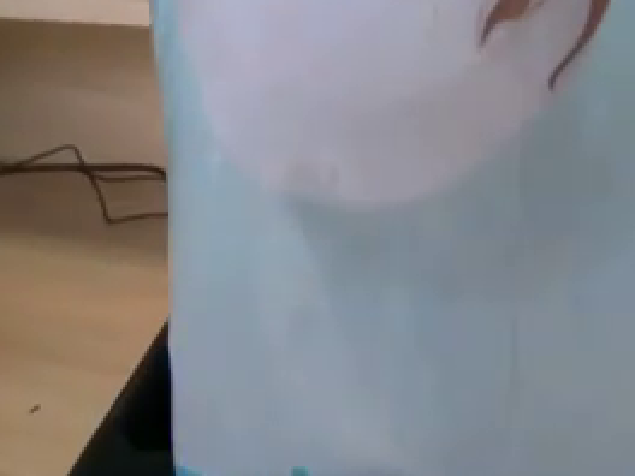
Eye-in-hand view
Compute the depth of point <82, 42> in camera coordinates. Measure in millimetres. 716
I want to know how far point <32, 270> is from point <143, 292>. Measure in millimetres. 93
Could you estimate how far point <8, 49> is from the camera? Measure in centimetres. 75.3
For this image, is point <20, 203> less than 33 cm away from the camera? no
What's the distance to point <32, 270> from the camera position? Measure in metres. 0.588
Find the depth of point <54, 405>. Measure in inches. 17.3
